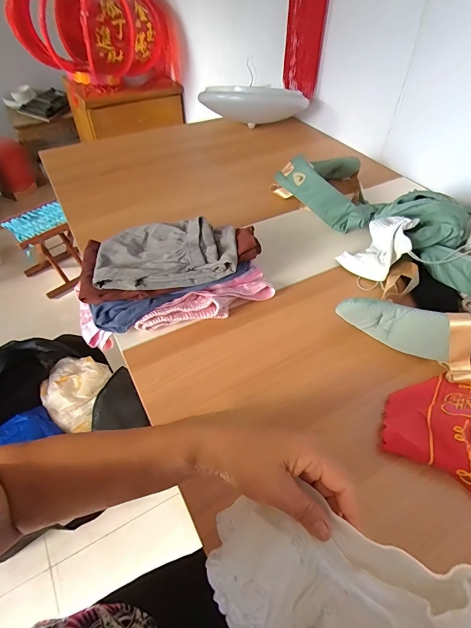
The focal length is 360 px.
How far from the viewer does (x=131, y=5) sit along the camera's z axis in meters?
1.580

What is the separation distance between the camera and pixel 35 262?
1.632 meters

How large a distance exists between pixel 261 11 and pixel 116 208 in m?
1.088

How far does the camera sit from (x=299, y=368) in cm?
51.3

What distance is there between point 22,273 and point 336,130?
145.2 cm

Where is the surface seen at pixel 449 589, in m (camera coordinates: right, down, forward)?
(0.138, 0.178, 0.232)

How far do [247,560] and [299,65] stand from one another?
4.044 feet

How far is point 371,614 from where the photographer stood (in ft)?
0.816

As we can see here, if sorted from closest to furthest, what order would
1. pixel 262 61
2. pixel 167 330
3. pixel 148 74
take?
pixel 167 330 → pixel 262 61 → pixel 148 74

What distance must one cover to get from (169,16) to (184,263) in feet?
6.026

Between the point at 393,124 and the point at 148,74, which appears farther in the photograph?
the point at 148,74

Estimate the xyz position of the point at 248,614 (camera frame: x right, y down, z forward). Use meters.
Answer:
(0.009, 0.218, 0.261)

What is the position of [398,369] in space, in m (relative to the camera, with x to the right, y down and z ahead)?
(0.233, 0.080, 0.514)

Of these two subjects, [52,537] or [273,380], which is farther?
[52,537]

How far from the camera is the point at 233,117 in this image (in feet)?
3.706

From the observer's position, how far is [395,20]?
0.941m

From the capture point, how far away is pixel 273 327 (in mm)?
567

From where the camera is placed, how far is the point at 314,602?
0.894 ft

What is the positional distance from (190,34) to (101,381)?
155.5 cm

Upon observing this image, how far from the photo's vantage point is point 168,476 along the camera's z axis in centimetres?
31.9

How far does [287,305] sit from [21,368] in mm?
788

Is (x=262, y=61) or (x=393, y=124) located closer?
(x=393, y=124)

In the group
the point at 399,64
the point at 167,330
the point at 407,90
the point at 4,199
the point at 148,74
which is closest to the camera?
the point at 167,330
